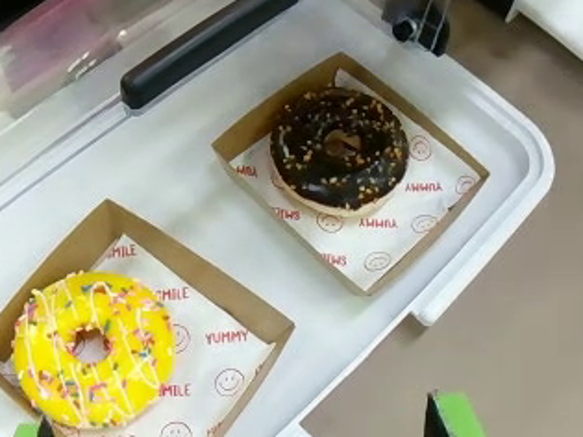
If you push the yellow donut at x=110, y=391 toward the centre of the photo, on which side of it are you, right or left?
Left.
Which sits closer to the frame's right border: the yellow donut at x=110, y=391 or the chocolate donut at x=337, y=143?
The chocolate donut.
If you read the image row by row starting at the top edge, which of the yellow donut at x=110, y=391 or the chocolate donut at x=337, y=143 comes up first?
The chocolate donut.
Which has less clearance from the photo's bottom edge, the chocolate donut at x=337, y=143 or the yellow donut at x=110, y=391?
The yellow donut.
